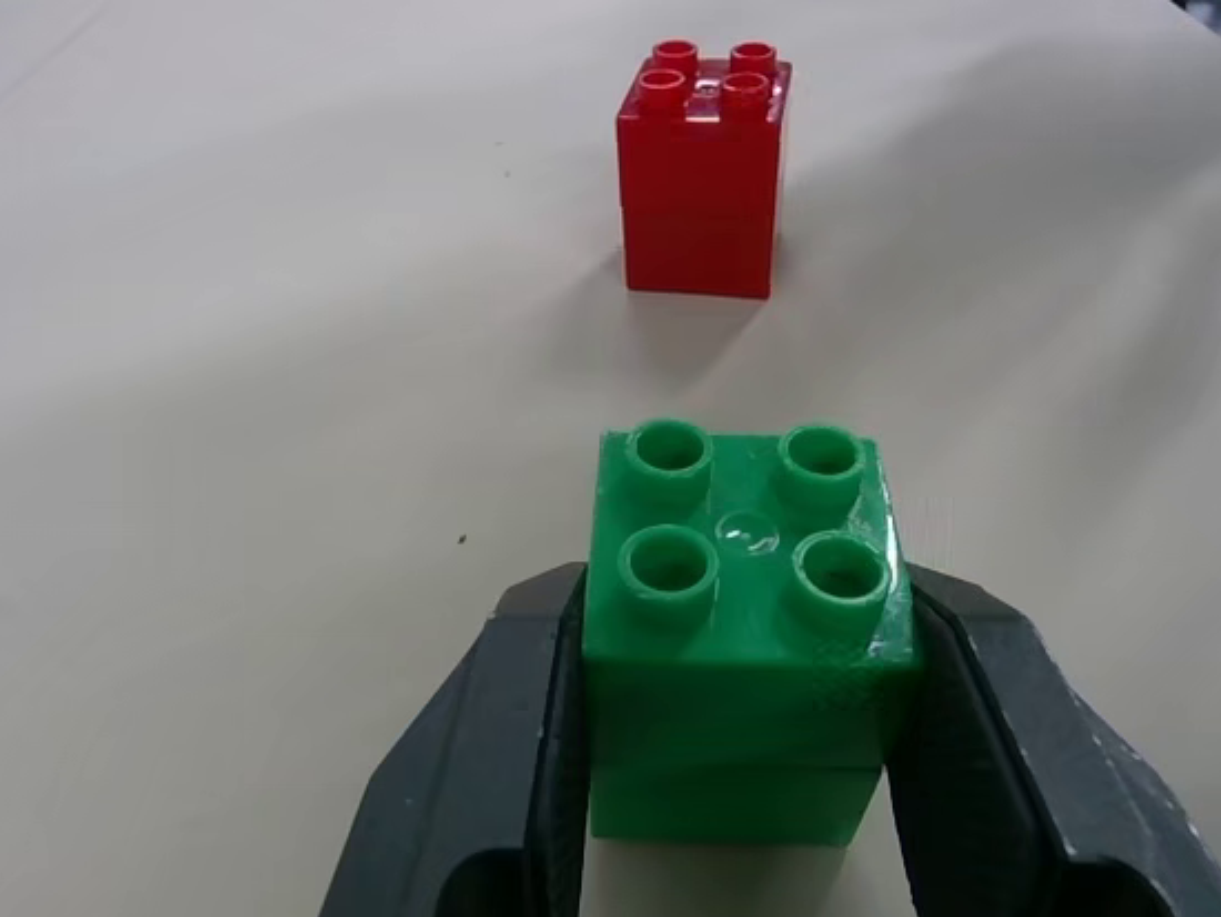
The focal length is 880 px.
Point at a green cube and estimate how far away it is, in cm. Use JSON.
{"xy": [742, 647], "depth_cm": 7.8}
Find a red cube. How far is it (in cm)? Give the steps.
Location: (707, 172)
Opposite edges: (688, 293), (706, 58)
Size in pixels = √((706 - 688)² + (293 - 58)²) = 236 px
Actual size ≈ 4.9 cm
Distance = focal length · actual size / size in pixels = 880 · 4.9 / 236 = 18.3 cm
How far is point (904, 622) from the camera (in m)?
0.08
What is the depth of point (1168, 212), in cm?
20.7
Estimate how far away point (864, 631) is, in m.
0.08
